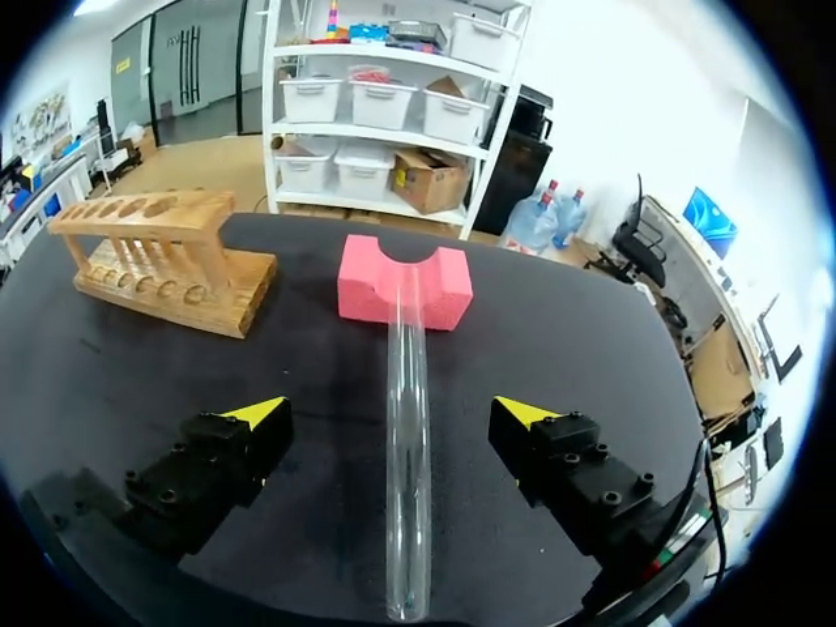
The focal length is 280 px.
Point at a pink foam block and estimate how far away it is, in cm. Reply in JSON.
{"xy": [370, 281], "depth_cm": 15.9}
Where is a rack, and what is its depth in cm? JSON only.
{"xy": [498, 88], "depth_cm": 120.5}
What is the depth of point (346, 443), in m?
0.13
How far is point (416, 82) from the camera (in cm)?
120.3
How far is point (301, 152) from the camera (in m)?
1.26
